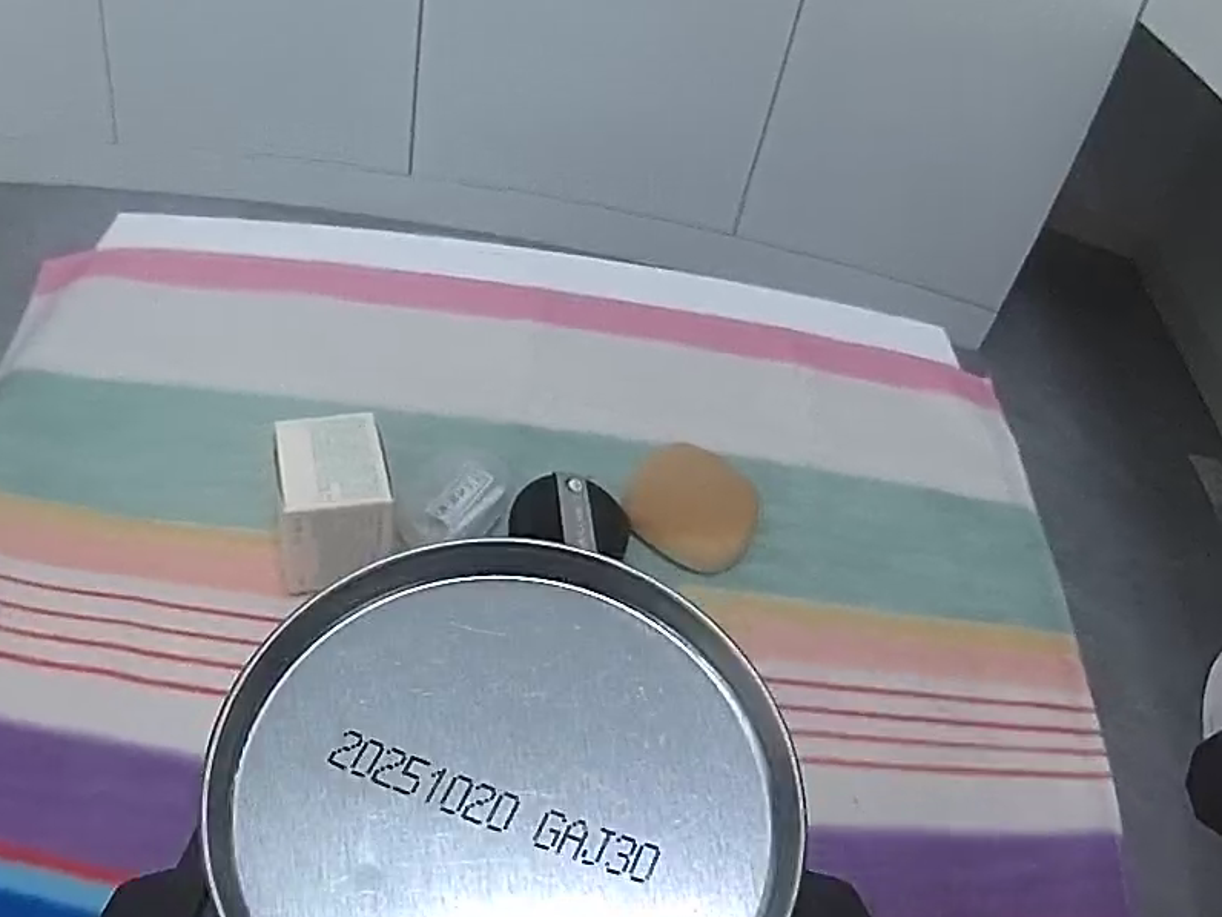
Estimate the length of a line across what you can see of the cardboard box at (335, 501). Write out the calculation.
Actual size ≈ 4.2 cm
Endpoints: (279, 508), (390, 495)
Apparent size = √((390 − 279)² + (508 − 495)²) = 112 px
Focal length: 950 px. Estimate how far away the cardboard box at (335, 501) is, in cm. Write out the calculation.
Distance from the camera = focal length × actual size / apparent size = 950 × 4.2 / 112 = 35.6 cm
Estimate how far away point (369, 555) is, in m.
0.38
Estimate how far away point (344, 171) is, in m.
1.28
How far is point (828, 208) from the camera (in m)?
1.20
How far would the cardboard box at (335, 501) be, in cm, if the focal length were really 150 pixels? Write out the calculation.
Distance from the camera = focal length × actual size / apparent size = 150 × 4.2 / 112 = 5.6 cm
